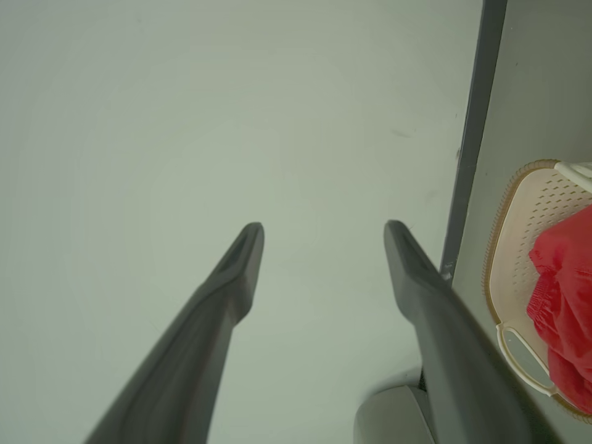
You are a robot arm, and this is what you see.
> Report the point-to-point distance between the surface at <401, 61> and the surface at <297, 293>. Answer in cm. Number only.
58.8
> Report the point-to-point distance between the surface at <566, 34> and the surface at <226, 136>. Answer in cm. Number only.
54.5
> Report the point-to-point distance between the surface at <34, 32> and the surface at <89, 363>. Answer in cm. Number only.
75.7
